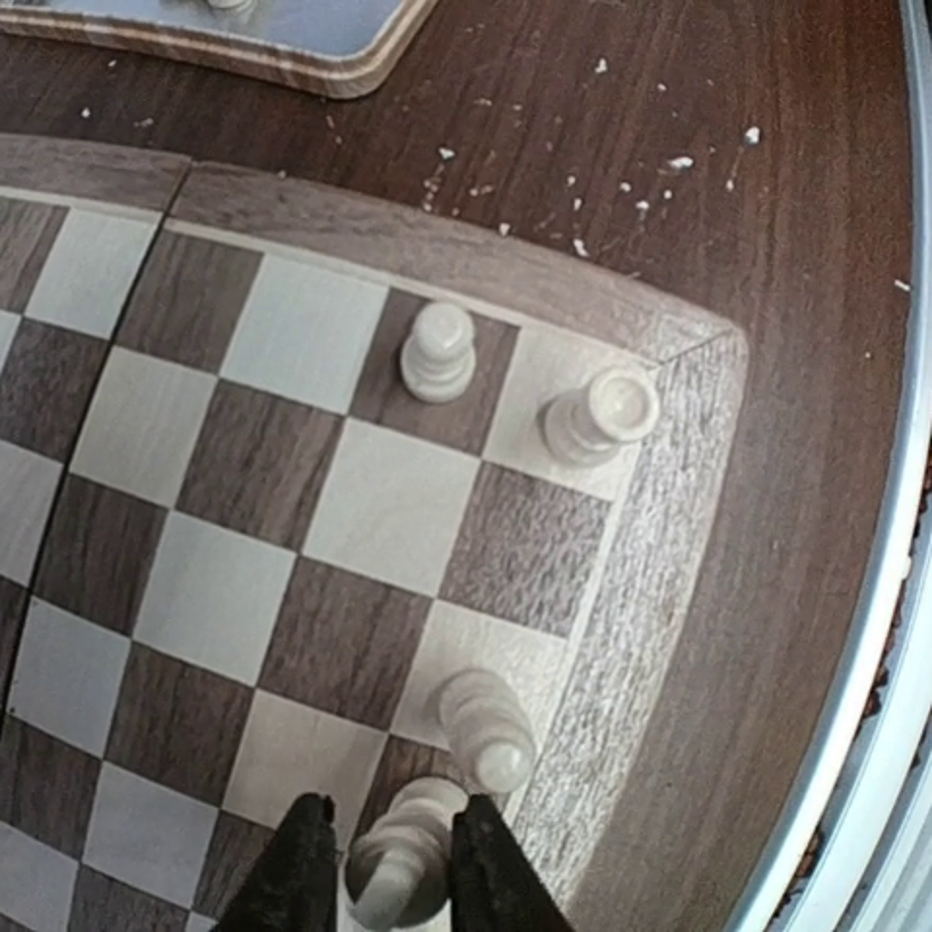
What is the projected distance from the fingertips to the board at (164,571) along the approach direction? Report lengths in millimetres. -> 52
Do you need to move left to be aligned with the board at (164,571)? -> Yes
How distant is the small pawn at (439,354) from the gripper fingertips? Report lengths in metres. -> 0.079
